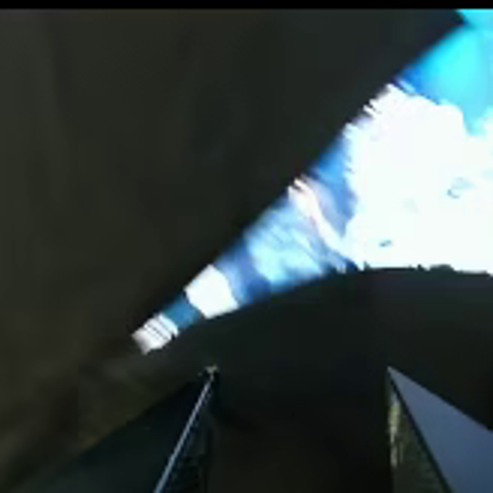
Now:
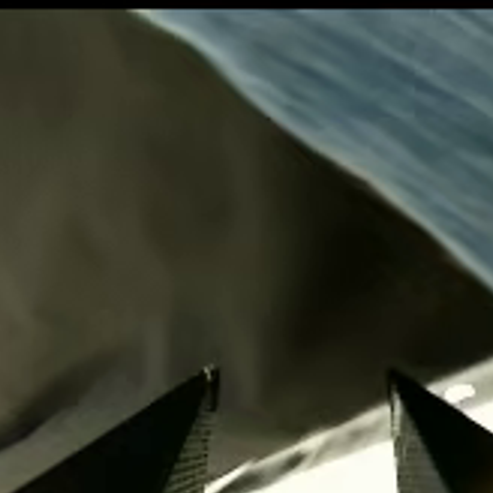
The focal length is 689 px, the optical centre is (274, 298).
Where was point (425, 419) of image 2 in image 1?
on the gripper
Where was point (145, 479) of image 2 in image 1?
on the gripper
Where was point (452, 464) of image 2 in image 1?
on the gripper
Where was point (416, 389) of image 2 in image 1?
on the gripper
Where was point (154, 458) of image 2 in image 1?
on the gripper
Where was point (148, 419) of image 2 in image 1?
on the gripper
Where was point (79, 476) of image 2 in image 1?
on the gripper
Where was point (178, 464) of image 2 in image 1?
on the gripper
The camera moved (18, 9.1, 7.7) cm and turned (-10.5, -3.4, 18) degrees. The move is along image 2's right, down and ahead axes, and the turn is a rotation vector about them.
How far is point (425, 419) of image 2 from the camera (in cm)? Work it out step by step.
Same point in image 1: it moves with the camera, so can't triangulate
Depth by eye ≈ 13.7 cm
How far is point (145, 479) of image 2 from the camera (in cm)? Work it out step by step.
Same point in image 1: it moves with the camera, so can't triangulate
Depth by eye ≈ 11.1 cm
